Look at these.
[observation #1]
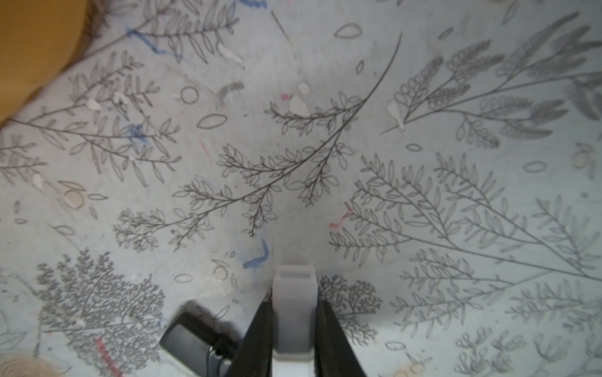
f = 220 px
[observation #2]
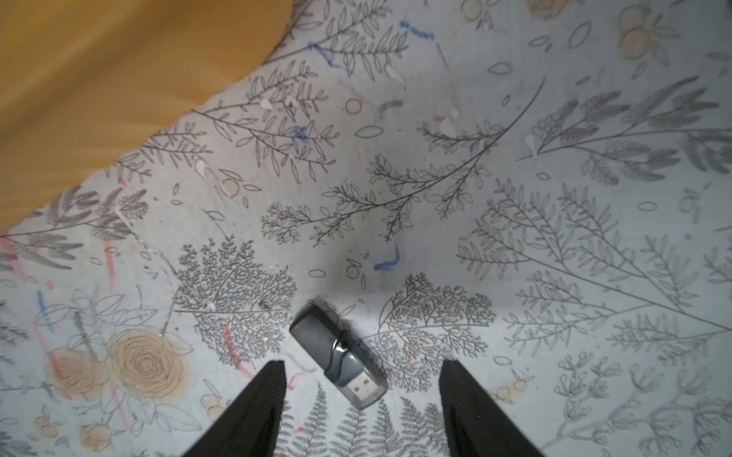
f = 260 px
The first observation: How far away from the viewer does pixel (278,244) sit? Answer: As far as I can tell, pixel (278,244) is 9.0 cm from the camera.
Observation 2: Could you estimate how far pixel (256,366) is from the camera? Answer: The camera sees pixel (256,366) at a depth of 13.1 cm.
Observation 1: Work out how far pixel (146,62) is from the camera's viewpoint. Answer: Pixel (146,62) has a depth from the camera of 7.5 cm.
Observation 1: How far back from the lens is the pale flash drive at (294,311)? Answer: The z-distance from the camera to the pale flash drive at (294,311) is 8.4 cm.
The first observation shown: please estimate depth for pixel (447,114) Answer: The distance between the lens and pixel (447,114) is 8.1 cm.
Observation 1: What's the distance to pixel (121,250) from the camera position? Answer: Relative to the camera, pixel (121,250) sits at a depth of 8.9 cm.
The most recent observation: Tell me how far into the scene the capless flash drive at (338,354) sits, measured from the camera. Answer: The capless flash drive at (338,354) lies at roughly 11.9 cm from the camera.
